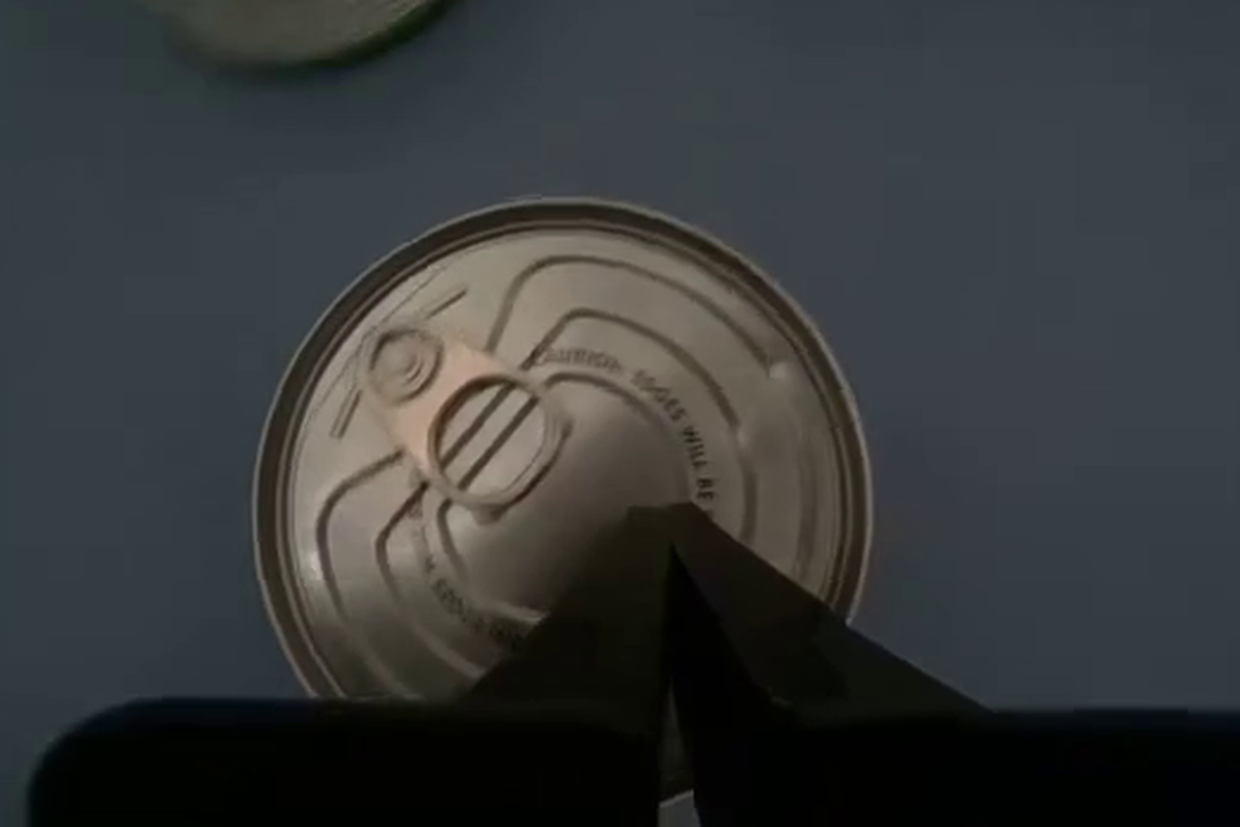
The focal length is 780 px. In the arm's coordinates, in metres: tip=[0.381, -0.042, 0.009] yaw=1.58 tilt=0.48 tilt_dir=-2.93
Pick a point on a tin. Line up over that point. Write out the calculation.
Tin: at (561, 447)
Going straight down, the gripper lands at: (662, 529)
Offset right in the image ≈ -0.015 m
Offset up in the image ≈ 0.012 m
Image right, in the arm's axes = (cos(yaw), sin(yaw)) = (cos(1.58), sin(1.58)) = (-0.009, 1.000)
Image up, in the arm's axes = (-sin(yaw), cos(yaw)) = (-1.000, -0.009)
Move = offset right × image right + offset up × image up = -0.015 × (-0.009, 1.000) + 0.012 × (-1.000, -0.009) = (-0.012, -0.015) m
New position = tip + move = (0.381, -0.042) + (-0.012, -0.015) = (0.369, -0.057) m
Distance to move = √((-0.012)² + (-0.015)²) = 0.019 m
Lined up before the move (within 0.02 m)? 0.019 < 0.02, so yes
